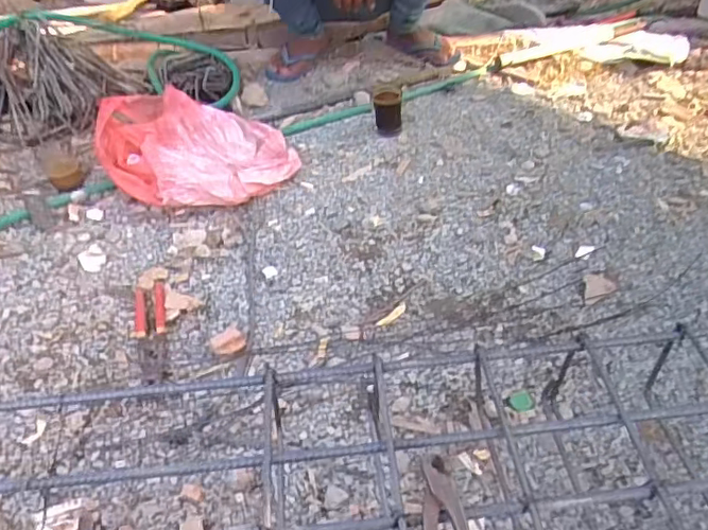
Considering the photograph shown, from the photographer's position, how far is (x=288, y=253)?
3.459ft

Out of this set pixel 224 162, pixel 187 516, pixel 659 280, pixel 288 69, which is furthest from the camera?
pixel 288 69

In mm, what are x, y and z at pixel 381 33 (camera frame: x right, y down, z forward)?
(79, -662, 1714)

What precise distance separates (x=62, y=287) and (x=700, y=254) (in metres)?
1.06

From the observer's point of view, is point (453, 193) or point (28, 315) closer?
point (28, 315)

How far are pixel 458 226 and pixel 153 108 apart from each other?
0.71 meters

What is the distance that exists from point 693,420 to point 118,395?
2.556 feet

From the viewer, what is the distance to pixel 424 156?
1245 millimetres

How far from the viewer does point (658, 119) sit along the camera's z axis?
4.098 ft

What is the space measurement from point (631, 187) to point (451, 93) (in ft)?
1.65

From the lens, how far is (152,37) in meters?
1.88

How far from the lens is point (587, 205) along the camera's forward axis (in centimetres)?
107.7

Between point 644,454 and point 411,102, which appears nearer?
point 644,454

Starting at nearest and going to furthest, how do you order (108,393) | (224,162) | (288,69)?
(108,393) < (224,162) < (288,69)

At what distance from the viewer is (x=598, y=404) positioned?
2.627 feet

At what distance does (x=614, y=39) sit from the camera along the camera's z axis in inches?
59.60

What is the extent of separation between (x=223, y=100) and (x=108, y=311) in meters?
0.65

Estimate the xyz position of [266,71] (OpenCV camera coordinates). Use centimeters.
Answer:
(-23.5, -52.3, 162.2)

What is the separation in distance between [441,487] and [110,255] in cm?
79.7

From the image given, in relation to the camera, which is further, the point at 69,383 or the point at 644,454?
the point at 69,383

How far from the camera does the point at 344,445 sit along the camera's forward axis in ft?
2.54

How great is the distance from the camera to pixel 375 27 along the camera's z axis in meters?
1.80

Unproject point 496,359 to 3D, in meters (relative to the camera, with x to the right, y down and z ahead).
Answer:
(0.205, 0.137, 0.864)
